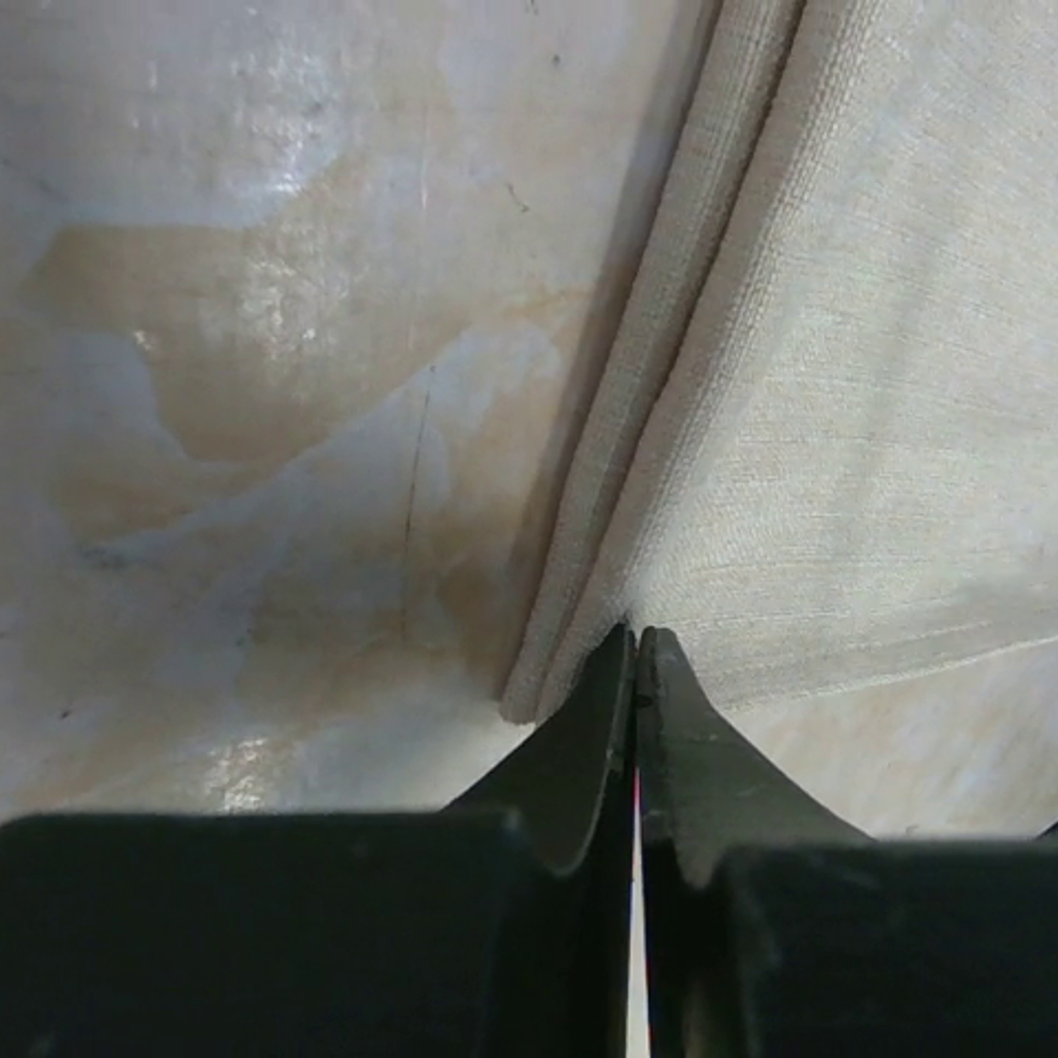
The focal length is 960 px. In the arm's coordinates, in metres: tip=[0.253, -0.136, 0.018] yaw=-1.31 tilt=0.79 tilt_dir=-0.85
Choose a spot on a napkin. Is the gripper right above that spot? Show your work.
Napkin: at (924, 333)
Spot straight below the gripper: (615, 635)
Error right in the picture ≈ 0.071 m
Error up in the picture ≈ 0.035 m
Picture right, in the arm's axes = (cos(yaw), sin(yaw)) = (cos(-1.31), sin(-1.31)) = (0.258, -0.966)
Picture up, in the arm's axes = (-sin(yaw), cos(yaw)) = (0.966, 0.258)
Move = error right × picture right + error up × picture up = 0.071 × (0.258, -0.966) + 0.035 × (0.966, 0.258) = (0.052, -0.060) m
Goal = tip + move = (0.253, -0.136) + (0.052, -0.060) = (0.305, -0.196) m
Length of the move = √(0.052² + (-0.060)²) = 0.079 m
Lined up (within 0.02 m)? 0.079 ≥ 0.02, so no
